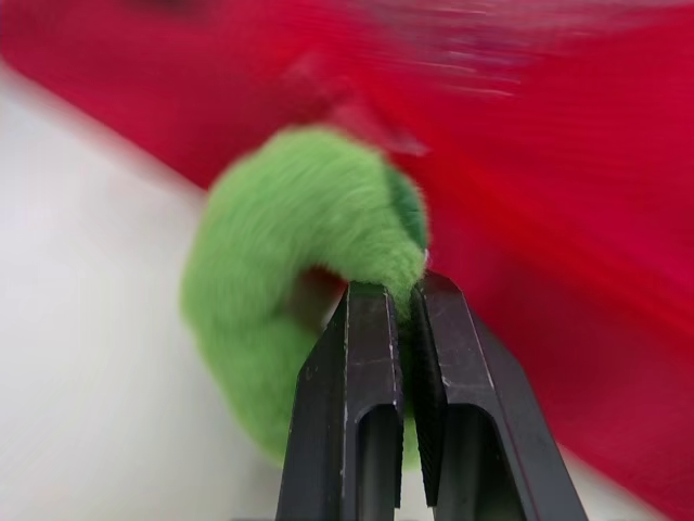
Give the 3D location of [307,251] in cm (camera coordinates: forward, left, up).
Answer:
(9.0, 0.8, 0.2)

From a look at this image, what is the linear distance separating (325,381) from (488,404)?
2.3cm

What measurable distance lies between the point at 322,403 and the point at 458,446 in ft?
0.067

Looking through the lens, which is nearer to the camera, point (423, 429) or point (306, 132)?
point (423, 429)

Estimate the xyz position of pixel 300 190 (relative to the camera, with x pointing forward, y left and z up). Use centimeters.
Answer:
(8.8, 1.0, 1.5)

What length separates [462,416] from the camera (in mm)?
58

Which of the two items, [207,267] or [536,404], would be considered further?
[207,267]

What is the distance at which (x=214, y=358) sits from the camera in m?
0.094

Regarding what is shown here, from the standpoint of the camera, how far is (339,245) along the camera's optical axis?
87 mm

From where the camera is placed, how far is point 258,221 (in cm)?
8.8

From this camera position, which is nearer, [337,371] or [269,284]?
[337,371]

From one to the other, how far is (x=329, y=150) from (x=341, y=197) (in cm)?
1.2

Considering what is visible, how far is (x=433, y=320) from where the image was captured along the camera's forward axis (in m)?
0.071

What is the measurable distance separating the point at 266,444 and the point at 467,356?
0.054 meters

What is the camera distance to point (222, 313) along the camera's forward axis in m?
0.090

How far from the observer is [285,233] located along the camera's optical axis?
8.8 cm

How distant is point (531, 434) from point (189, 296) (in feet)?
0.240

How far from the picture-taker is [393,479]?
0.205ft

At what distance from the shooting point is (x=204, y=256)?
9.3 centimetres

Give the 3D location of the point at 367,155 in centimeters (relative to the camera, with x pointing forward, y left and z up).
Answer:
(9.3, -0.4, 2.3)
